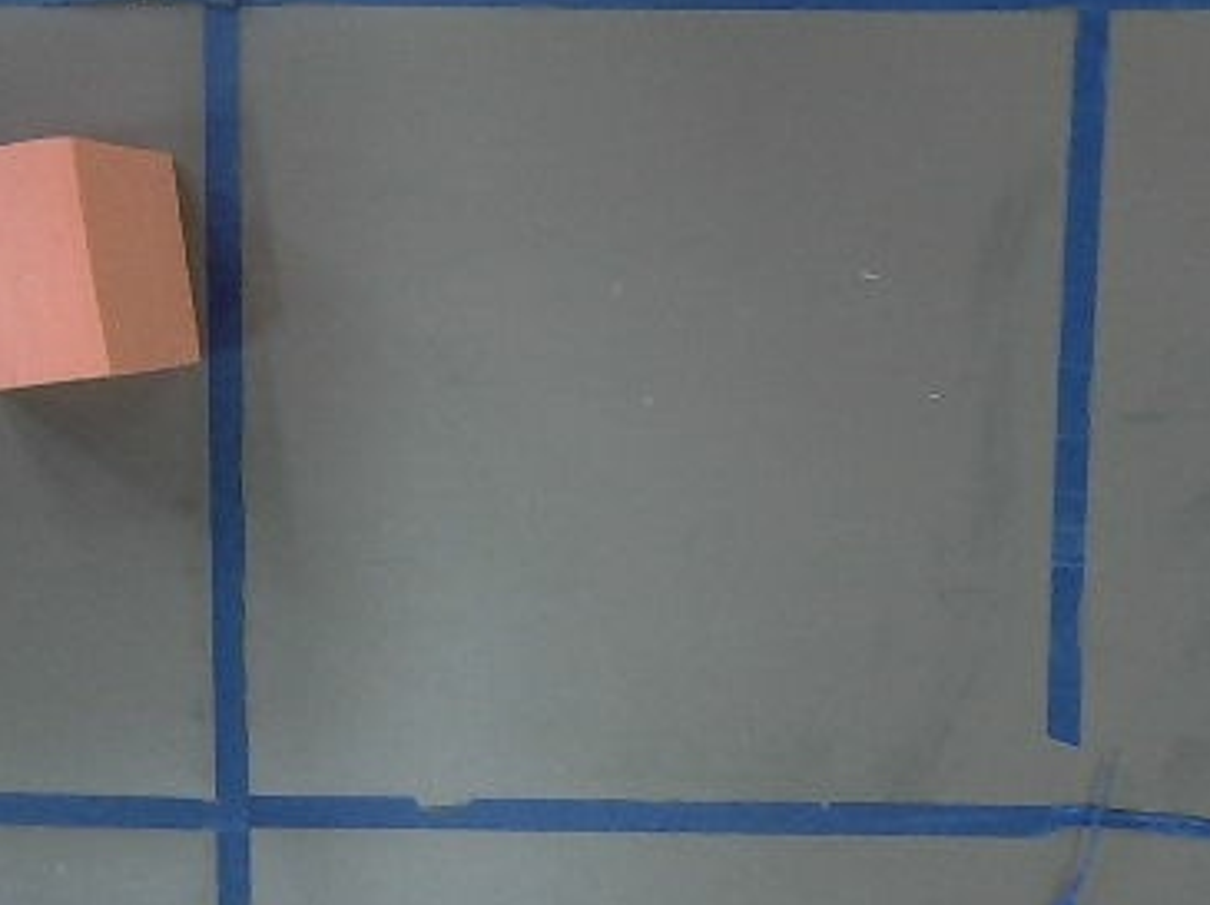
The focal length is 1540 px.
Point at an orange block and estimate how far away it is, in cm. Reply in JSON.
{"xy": [11, 266], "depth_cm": 37.6}
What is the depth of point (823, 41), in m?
0.43
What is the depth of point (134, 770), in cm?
45.2
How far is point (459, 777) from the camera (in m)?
0.45
